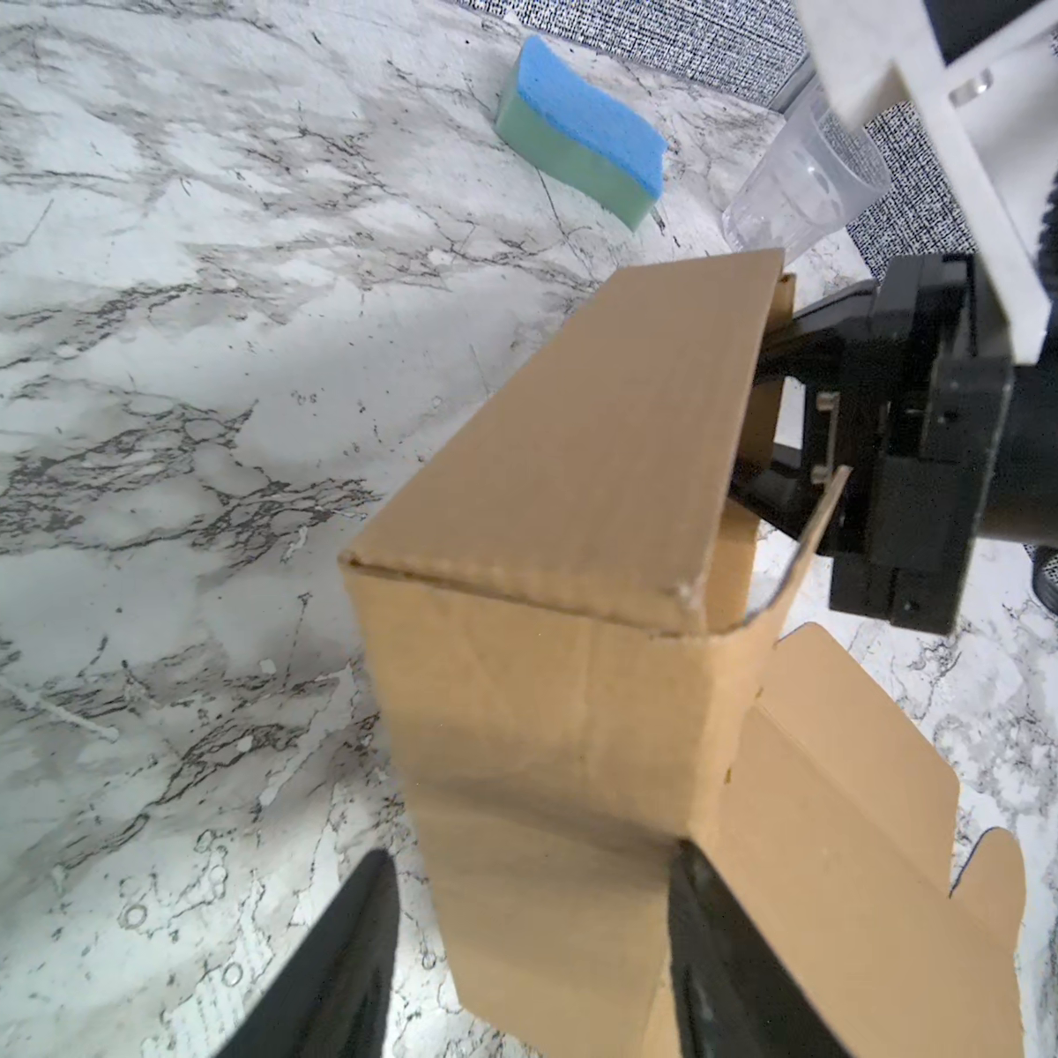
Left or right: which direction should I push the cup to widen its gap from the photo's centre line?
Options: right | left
right
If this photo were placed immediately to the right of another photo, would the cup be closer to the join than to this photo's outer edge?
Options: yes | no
no
